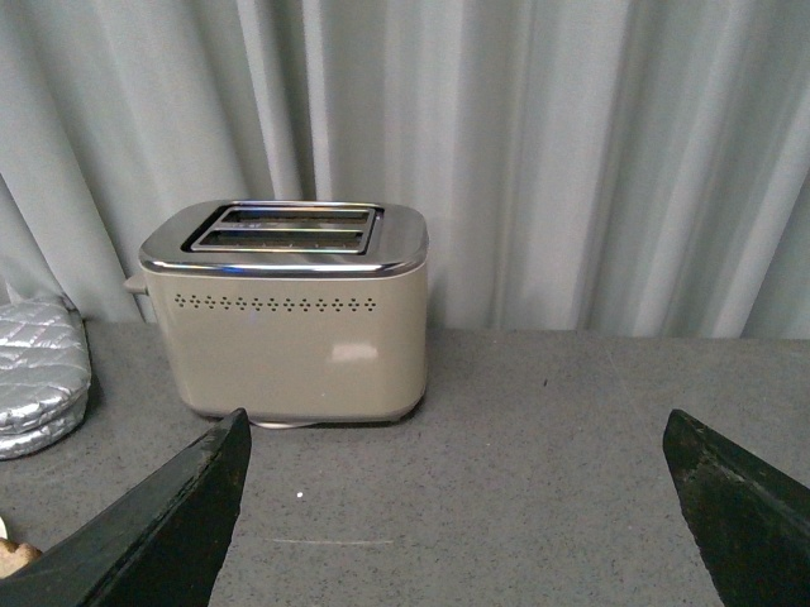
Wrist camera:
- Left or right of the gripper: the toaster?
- I'm going with left.
